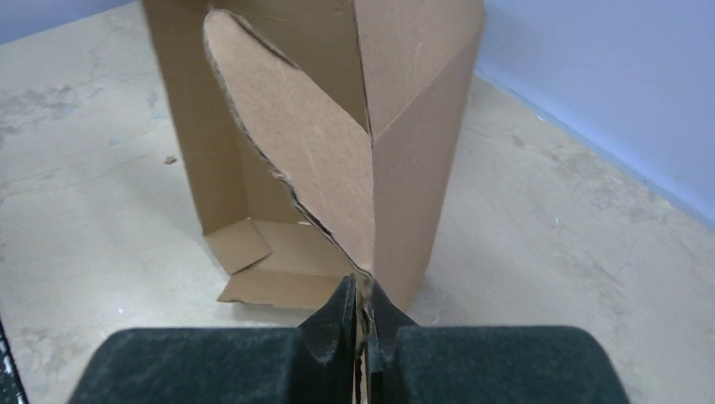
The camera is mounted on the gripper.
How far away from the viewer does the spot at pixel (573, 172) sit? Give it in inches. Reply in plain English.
The spot at pixel (573, 172) is at a depth of 20.0 in.
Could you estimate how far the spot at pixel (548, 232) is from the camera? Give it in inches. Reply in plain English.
The distance between the lens and the spot at pixel (548, 232) is 17.9 in.
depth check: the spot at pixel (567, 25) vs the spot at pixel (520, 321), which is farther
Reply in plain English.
Of the spot at pixel (567, 25) and the spot at pixel (520, 321), the one with the larger depth is the spot at pixel (567, 25).
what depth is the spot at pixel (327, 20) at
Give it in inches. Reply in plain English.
The spot at pixel (327, 20) appears at a camera distance of 11.0 in.
